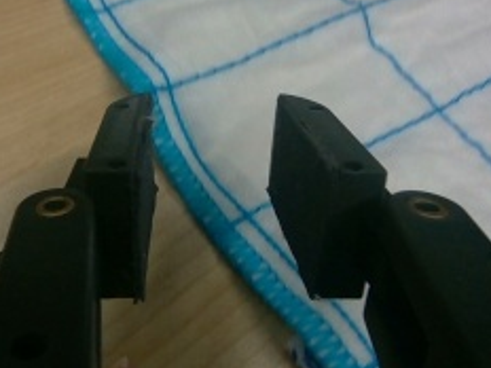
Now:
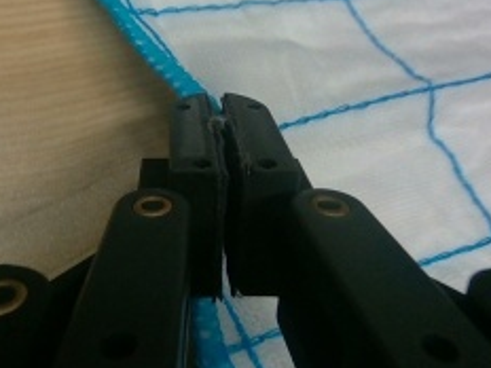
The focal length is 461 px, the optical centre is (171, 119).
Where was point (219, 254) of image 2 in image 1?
on the gripper
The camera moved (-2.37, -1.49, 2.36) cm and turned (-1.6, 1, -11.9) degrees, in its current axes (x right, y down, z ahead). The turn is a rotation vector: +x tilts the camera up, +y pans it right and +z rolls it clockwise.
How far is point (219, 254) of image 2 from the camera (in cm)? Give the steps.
Match in image 1: it moves with the camera, so can't triangulate
Depth ≈ 8.2 cm
